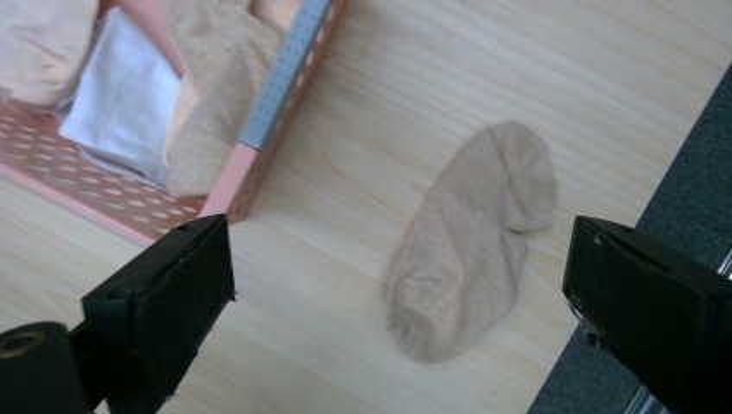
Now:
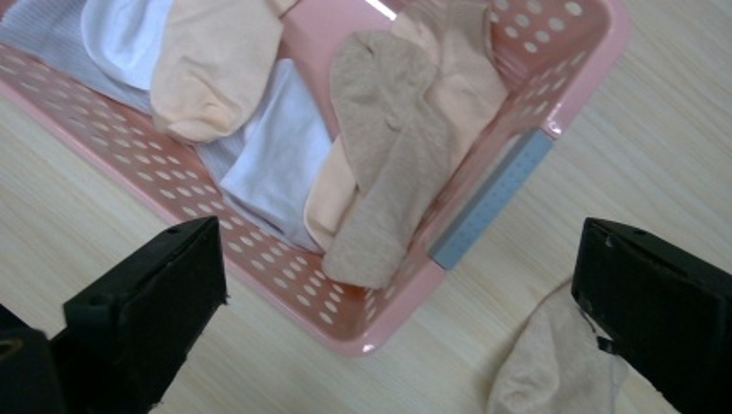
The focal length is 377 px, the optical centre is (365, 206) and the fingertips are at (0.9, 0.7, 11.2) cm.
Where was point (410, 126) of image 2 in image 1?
[240, 42]
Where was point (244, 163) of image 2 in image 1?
[80, 108]
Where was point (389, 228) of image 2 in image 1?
[216, 132]
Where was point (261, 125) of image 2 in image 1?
[91, 68]
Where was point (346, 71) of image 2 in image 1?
[174, 7]
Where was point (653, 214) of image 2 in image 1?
[518, 80]
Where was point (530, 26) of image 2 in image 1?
out of view
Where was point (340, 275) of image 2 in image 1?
[178, 188]
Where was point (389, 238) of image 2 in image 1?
[217, 142]
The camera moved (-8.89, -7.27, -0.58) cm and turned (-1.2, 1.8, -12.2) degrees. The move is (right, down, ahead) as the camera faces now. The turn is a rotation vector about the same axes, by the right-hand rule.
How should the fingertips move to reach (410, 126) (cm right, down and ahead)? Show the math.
Same point in image 1: (240, 42)
Lens distortion: small
With the camera's turn undone = (240, 42) rotated by (1.2, -1.8, 12.2) degrees = (265, 6)
Parallax in x = 265 - 410 = -145 px
Pixels from centre = 265 - 365 = -100 px
Depth = (focal length * move right - pixels from centre * move ahead) / parallax = (377 * (-8.89) - (-100) * (-0.58)) / (-145) = (-3351.53 - 58) / (-145) = -3409.53 / (-145) = 23.5 cm
Right of the camera = (x - centre x) * depth / focal length = (410 - 365) * 23.5 / 377 = 2.8 cm
Down from the camera = (y - centre y) * depth / focal length = (126 - 206) * 23.5 / 377 = -5.0 cm
Offset = (right, down, depth) - fingertips = (2.8, -5.0, 23.5) - (0.9, 0.7, 11.2) = (1.9, -5.7, 12.3) cm
If I closed now, would that point be between the fingertips? no
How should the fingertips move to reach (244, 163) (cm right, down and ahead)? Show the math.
Same point in image 1: (80, 108)
Lens distortion: small
With the camera's turn undone = (80, 108) rotated by (1.2, -1.8, 12.2) degrees = (88, 36)
Parallax in x = 88 - 244 = -156 px
Pixels from centre = 88 - 365 = -277 px
Depth = (focal length * move right - pixels from centre * move ahead) / parallax = (377 * (-8.89) - (-277) * (-0.58)) / (-156) = (-3351.53 - 160.66) / (-156) = -3512.19 / (-156) = 22.5 cm
Right of the camera = (x - centre x) * depth / focal length = (244 - 365) * 22.5 / 377 = -7.2 cm
Down from the camera = (y - centre y) * depth / focal length = (163 - 206) * 22.5 / 377 = -2.6 cm
Offset = (right, down, depth) - fingertips = (-7.2, -2.6, 22.5) - (0.9, 0.7, 11.2) = (-8.1, -3.3, 11.3) cm
If I closed now, would that point be between the fingertips? no
